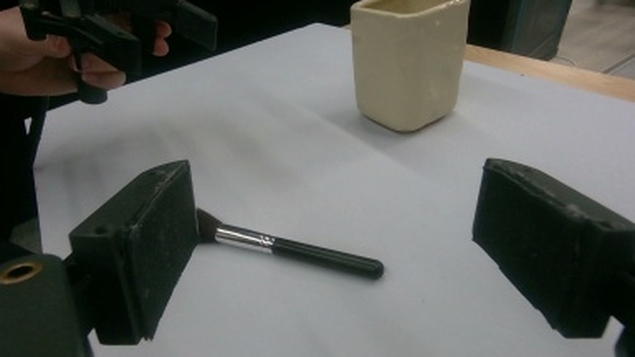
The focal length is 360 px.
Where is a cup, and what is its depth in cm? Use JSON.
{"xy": [407, 23], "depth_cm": 27.6}
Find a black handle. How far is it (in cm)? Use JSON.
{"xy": [346, 261], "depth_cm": 22.4}
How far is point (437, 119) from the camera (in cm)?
35.6
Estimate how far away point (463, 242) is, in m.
0.23
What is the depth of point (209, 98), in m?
0.47
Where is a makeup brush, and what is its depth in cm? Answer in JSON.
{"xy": [222, 233], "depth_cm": 25.7}
